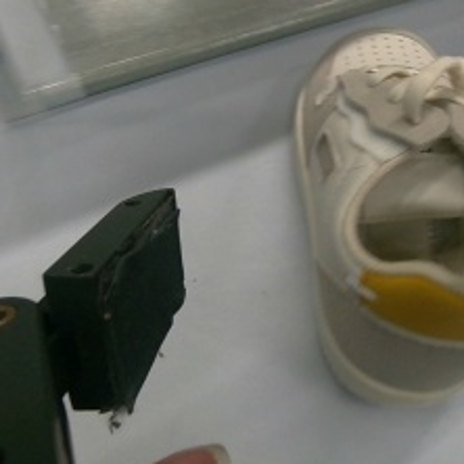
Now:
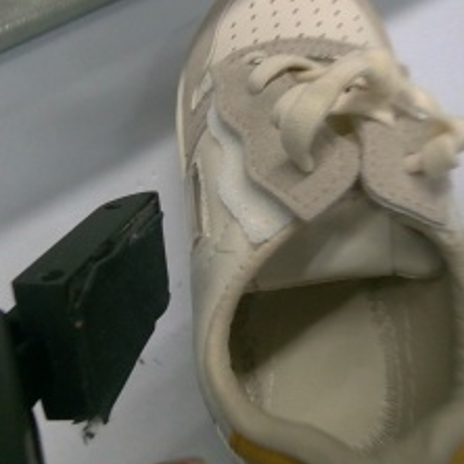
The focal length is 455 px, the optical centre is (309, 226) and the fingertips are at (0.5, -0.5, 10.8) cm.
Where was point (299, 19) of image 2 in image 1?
[393, 58]
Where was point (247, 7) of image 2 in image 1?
[356, 49]
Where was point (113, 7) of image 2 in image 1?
[246, 51]
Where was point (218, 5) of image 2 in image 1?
[333, 47]
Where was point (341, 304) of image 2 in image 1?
[417, 247]
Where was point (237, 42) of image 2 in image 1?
[350, 66]
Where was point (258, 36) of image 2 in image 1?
[366, 64]
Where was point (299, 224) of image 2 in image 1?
[411, 151]
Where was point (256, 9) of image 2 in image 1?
[362, 50]
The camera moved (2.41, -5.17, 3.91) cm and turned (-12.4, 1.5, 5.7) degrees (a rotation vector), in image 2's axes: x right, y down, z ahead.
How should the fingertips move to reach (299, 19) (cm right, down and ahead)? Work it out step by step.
In image 1: (393, 58)
Lens distortion: small
Without the rotation = (393, 58) rotated by (12.4, -1.5, -5.7) degrees = (365, -73)
Parallax in y = -73 - 19 = -92 px
Pixels from centre = -73 - 226 = -299 px
Depth = (focal length * move down - pixels from centre * move ahead) / parallax = (455 * (-5.17) - (-299) * 3.91) / (-92) = (-2352.35 - (-1169.09)) / (-92) = -1183.26 / (-92) = 12.9 cm
Right of the camera = (x - centre x) * depth / focal length = (299 - 309) * 12.9 / 455 = -0.3 cm
Down from the camera = (y - centre y) * depth / focal length = (19 - 226) * 12.9 / 455 = -5.9 cm
Offset = (right, down, depth) - fingertips = (-0.3, -5.9, 12.9) - (0.5, -0.5, 10.8) = (-0.8, -5.4, 2.1) cm
Is that point where the fingertips would close? no
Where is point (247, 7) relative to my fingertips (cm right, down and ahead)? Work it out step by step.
In image 1: (356, 49)
Lens distortion: small
Without the rotation = (356, 49) rotated by (12.4, -1.5, -5.7) degrees = (324, -80)
Parallax in y = -80 - 7 = -87 px
Pixels from centre = -80 - 226 = -306 px
Depth = (focal length * move down - pixels from centre * move ahead) / parallax = (455 * (-5.17) - (-306) * 3.91) / (-87) = (-2352.35 - (-1196.46)) / (-87) = -1155.89 / (-87) = 13.3 cm
Right of the camera = (x - centre x) * depth / focal length = (247 - 309) * 13.3 / 455 = -1.8 cm
Down from the camera = (y - centre y) * depth / focal length = (7 - 226) * 13.3 / 455 = -6.4 cm
Offset = (right, down, depth) - fingertips = (-1.8, -6.4, 13.3) - (0.5, -0.5, 10.8) = (-2.3, -5.9, 2.5) cm
Is that point where the fingertips would close? no
